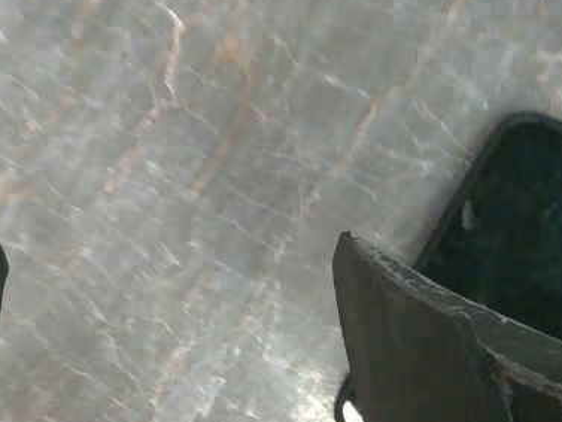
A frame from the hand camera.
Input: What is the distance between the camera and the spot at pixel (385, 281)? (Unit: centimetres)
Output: 11.9 cm
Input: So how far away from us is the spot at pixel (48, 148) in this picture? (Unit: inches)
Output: 12.3 in
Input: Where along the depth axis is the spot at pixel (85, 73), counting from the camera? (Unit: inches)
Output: 12.1 in
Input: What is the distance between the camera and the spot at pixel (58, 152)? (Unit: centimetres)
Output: 31.1 cm
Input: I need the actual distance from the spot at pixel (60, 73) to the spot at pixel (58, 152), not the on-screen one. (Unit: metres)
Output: 0.040 m
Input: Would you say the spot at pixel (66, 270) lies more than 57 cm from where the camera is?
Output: No
